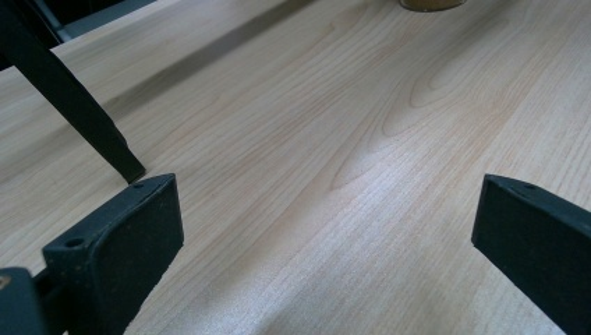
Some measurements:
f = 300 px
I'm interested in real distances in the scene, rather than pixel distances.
The segment joining the spot at [212, 268] and the spot at [193, 229] has a length of 2.6 cm.
From the spot at [381, 76] to the bench leg seen at [70, 105] it is 18.1 cm.
The 3D distance between the spot at [554, 110] and the spot at [342, 48] comes to 14.8 cm.
The picture puts the bench leg seen at [70, 105] at a depth of 14.0 cm.
